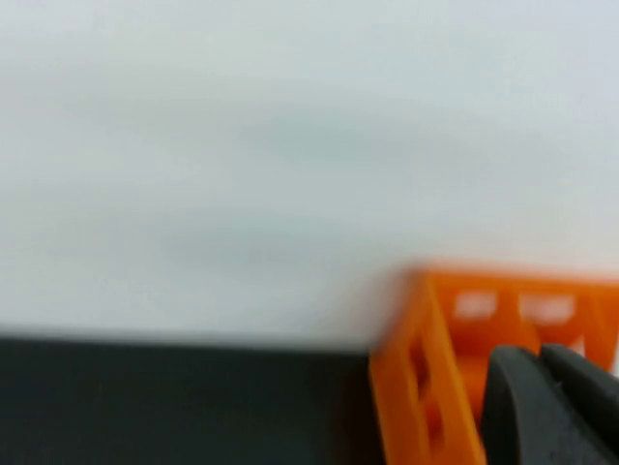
* **estimated 3D distance, the surface at column 158, row 310 to the surface at column 451, row 315 (mm):** 228
* **distance camera to the surface at column 82, row 260 (mm):** 404
* **measured depth of the surface at column 334, row 139 (mm):** 337
* **the surface at column 420, row 111 range from camera (mm):** 327
* **the surface at column 158, row 310 camera depth (mm):** 458
* **distance camera to the surface at column 451, row 315 (mm):** 451
